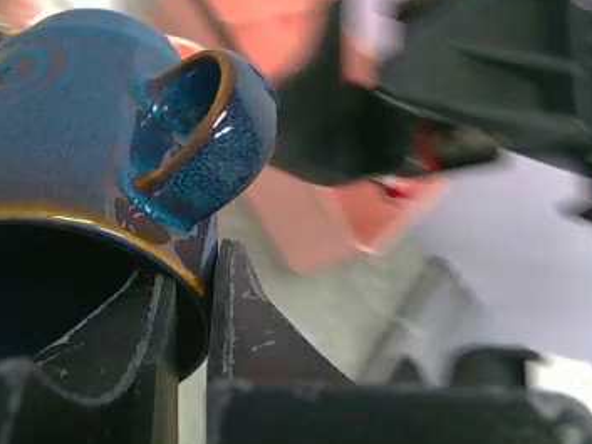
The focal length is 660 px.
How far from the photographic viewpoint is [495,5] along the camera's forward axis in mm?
226

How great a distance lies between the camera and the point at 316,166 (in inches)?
11.78

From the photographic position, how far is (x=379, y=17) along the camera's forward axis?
2.423 feet

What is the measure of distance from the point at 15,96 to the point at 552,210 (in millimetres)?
716

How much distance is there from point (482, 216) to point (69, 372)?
29.81 inches

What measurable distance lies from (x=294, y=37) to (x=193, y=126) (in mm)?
599

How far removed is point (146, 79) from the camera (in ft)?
0.452

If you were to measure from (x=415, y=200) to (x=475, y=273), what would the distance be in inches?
7.78

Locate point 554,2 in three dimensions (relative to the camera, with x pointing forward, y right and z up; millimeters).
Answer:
(235, 91, 78)

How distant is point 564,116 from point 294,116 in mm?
113

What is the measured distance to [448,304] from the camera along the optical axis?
2.610ft

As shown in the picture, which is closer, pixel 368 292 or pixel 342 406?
pixel 342 406

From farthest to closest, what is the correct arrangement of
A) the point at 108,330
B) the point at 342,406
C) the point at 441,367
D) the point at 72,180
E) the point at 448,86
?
the point at 441,367 → the point at 448,86 → the point at 72,180 → the point at 108,330 → the point at 342,406

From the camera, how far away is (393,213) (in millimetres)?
641

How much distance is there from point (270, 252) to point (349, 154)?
0.959 feet

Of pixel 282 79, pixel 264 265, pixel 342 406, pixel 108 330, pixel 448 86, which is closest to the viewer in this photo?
pixel 342 406

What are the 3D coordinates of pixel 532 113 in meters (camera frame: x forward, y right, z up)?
(0.220, 0.077, 0.036)

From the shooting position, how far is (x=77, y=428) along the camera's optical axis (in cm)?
4.5

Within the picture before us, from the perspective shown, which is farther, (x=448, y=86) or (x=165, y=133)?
(x=448, y=86)

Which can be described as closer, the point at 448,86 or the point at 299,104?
the point at 448,86

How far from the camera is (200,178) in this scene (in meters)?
0.117

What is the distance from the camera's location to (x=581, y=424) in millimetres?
35

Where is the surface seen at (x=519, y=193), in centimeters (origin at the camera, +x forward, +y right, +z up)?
(76.3, 24.9, 3.4)
